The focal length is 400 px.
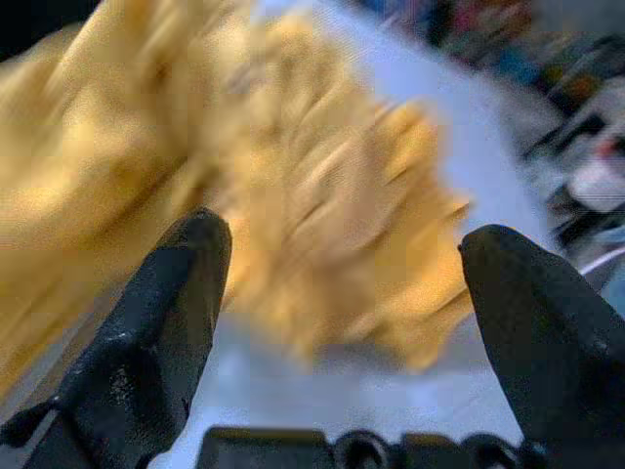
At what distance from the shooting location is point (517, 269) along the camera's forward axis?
3.14 inches

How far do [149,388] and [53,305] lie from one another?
75mm

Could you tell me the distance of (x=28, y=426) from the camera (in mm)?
51

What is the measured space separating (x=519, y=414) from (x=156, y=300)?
0.070 meters

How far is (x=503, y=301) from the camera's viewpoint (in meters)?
0.083

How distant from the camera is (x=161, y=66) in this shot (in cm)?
13.9

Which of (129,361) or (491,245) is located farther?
(491,245)

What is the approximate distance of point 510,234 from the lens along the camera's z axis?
0.091 m

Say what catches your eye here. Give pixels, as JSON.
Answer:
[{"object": "yellow shirt", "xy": [293, 196]}]

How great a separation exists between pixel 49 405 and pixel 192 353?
26 millimetres

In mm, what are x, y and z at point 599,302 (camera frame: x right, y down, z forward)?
(49, 12, 68)

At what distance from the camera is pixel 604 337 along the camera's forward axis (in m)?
0.060

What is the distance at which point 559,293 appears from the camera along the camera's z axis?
2.71 inches

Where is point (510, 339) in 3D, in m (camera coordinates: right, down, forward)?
(0.040, 0.022, 0.079)

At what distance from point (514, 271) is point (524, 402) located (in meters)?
0.025

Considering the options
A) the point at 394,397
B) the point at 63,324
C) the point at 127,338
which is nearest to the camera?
the point at 127,338

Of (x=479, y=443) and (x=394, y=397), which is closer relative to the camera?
(x=479, y=443)

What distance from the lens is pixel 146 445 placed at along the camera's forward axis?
6.5 centimetres
